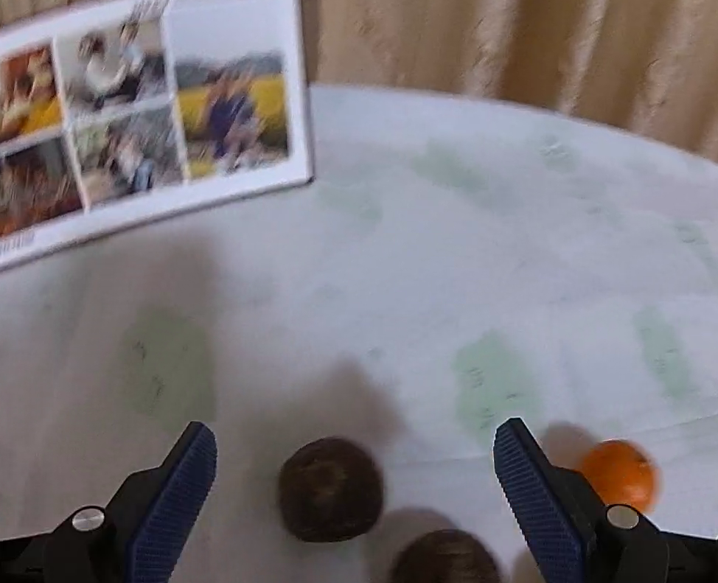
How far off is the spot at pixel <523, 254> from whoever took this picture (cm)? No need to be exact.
27
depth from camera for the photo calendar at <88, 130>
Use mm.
216
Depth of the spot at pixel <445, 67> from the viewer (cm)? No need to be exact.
52
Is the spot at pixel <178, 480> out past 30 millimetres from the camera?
Yes
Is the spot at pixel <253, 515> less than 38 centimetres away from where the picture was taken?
Yes
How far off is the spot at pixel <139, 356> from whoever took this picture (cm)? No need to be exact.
20
